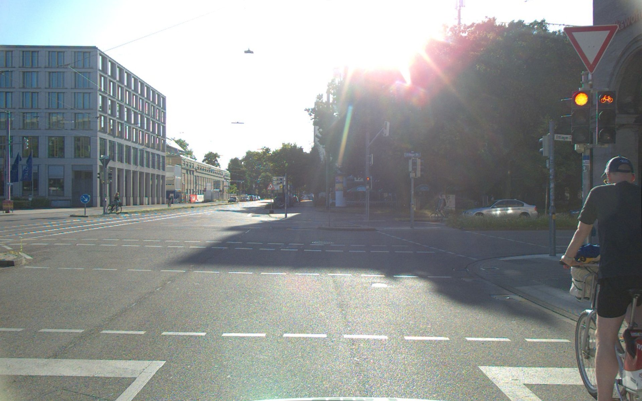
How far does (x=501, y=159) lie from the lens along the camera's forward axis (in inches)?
1953

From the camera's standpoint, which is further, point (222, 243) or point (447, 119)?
point (447, 119)

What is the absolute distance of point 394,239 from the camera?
66.1 feet

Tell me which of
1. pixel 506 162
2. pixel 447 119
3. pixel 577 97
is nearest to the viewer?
pixel 577 97

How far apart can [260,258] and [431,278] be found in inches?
188

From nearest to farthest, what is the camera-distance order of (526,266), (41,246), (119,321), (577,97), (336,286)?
(119,321) < (577,97) < (336,286) < (526,266) < (41,246)

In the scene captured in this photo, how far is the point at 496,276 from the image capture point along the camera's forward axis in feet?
37.1

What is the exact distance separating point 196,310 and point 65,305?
1.89 m

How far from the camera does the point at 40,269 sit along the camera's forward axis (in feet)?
36.3

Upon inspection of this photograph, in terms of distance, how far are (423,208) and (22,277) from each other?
46303mm

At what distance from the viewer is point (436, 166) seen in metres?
44.4

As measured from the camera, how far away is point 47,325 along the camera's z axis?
645 cm

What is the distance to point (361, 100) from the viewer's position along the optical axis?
1840 inches

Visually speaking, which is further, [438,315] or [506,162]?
[506,162]

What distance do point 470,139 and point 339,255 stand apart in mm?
31995

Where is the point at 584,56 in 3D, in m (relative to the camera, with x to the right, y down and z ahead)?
(4.13, -2.15, 8.63)

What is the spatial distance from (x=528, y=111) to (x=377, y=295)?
37.8m

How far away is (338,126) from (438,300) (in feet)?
134

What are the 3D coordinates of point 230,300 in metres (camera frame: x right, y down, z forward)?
(-1.48, 1.52, 8.35)

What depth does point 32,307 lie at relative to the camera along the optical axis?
7408mm

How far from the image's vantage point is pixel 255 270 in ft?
37.9

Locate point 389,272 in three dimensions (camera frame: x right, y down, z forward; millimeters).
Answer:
(1381, 1568, 11788)

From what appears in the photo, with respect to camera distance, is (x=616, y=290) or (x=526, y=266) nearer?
(x=616, y=290)
